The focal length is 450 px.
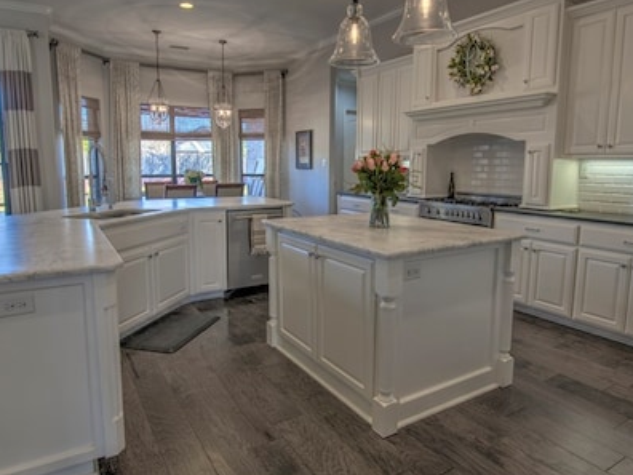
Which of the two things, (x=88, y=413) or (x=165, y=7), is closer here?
(x=88, y=413)

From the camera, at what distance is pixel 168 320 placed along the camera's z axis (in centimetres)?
375

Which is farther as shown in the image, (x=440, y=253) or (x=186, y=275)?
(x=186, y=275)

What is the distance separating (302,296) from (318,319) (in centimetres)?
21

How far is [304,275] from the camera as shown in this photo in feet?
9.05

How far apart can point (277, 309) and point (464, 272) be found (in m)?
1.35

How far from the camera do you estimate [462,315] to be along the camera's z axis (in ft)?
8.05

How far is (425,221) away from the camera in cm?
300

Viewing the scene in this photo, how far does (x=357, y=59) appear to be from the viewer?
2498 millimetres

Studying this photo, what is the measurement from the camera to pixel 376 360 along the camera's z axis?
7.37 ft

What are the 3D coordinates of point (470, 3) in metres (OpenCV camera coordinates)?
(1.56, -2.36, 4.46)

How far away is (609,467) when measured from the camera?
1.97 meters

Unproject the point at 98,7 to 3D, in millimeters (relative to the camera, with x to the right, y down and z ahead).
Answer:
(-2481, -2623, 5052)

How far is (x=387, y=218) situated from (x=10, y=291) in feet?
6.23

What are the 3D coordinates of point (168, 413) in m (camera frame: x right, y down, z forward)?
(-0.77, 0.91, 2.40)

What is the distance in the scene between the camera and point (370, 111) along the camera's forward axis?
5.71m

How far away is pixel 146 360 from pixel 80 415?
1191mm

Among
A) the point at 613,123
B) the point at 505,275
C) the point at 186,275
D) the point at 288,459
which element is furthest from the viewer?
the point at 186,275

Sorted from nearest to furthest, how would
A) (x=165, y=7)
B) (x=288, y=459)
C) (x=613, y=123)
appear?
1. (x=288, y=459)
2. (x=613, y=123)
3. (x=165, y=7)

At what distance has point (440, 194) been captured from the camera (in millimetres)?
4944

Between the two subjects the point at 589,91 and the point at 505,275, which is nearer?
the point at 505,275

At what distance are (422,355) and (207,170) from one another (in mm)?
6671

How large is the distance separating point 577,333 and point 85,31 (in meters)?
6.67
